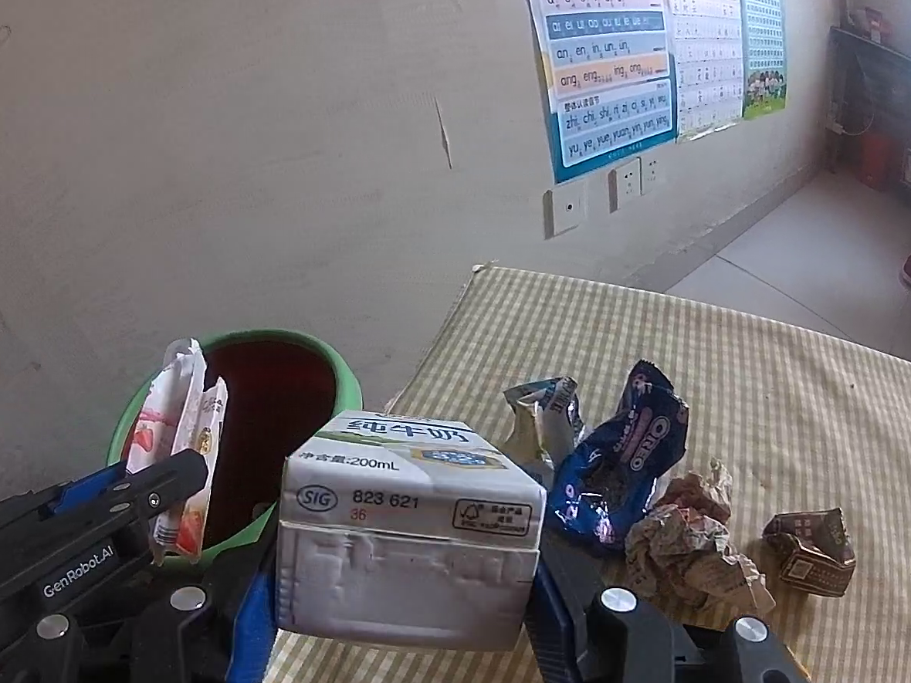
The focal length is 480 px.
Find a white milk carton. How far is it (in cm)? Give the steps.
Position in the image: (411, 528)
Edge pixels: (279, 518), (539, 547)
Apparent span = sqrt((539 - 279)**2 + (547 - 518)**2) = 262 px
True span ~ 5.0 cm
Distance = focal length * true span / apparent span = 480 * 5.0 / 262 = 9.2 cm
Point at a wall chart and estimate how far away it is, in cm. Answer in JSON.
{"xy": [607, 26], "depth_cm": 55.5}
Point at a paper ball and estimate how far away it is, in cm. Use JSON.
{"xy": [692, 551], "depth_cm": 18.4}
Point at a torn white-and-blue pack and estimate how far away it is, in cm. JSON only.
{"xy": [542, 416], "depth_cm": 28.2}
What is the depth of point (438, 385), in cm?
37.2
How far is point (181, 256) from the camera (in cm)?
49.0
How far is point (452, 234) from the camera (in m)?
0.663
